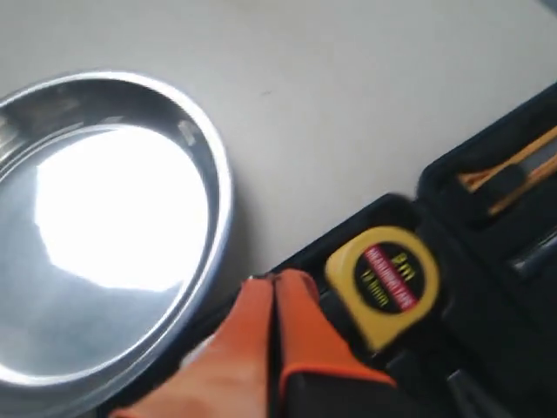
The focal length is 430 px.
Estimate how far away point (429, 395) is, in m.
0.224
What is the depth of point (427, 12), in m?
0.363
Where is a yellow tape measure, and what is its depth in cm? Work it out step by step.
Position in the image: (387, 279)
Edges: (359, 234), (414, 322)
Apparent span = sqrt((414 - 359)**2 + (322 - 234)**2) = 104 px
Actual span ~ 5.7 cm
Distance from the camera = focal length * actual span / apparent span = 430 * 5.7 / 104 = 23.6 cm
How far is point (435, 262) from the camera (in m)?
0.250
